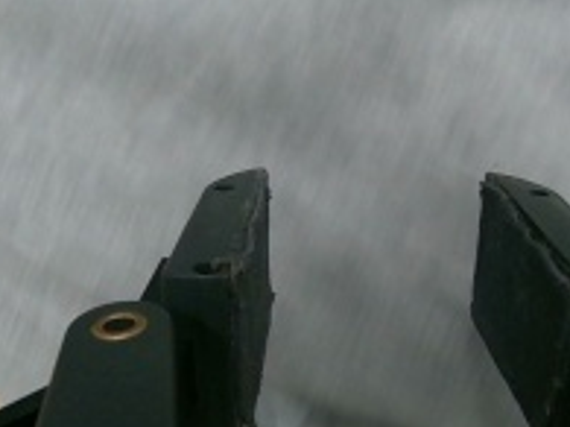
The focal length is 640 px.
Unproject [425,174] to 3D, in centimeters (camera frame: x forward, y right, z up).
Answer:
(11.0, 2.5, 0.7)

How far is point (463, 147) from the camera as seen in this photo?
0.109 m

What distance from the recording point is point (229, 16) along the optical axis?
0.134m

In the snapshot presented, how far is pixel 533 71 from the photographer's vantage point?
12.3 centimetres

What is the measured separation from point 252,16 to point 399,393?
3.17 inches

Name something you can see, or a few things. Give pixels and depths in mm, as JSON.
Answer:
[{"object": "cloth", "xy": [290, 30], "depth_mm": 130}]

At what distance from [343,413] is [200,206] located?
0.129 feet

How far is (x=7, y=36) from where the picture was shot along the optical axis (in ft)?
0.476

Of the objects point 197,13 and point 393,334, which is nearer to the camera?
point 393,334

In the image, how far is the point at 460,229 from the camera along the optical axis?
0.102m

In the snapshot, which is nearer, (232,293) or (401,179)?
(232,293)

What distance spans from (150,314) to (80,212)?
0.063 m

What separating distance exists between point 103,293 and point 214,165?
33 millimetres

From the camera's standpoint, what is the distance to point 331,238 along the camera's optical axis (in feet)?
0.393

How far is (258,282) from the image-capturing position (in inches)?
3.37

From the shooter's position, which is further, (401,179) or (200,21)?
(200,21)

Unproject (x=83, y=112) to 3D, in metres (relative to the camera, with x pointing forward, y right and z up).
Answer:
(0.136, -0.042, 0.021)

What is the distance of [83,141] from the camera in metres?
0.134
